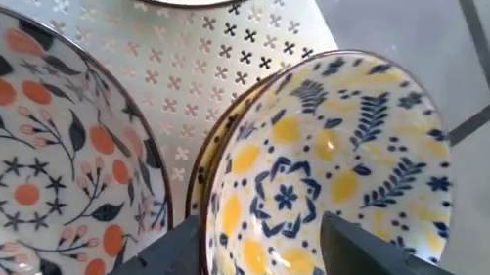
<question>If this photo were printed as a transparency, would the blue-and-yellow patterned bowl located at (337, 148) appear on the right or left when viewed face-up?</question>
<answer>Right.</answer>
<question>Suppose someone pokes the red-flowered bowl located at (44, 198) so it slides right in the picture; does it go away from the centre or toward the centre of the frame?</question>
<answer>Toward the centre.</answer>
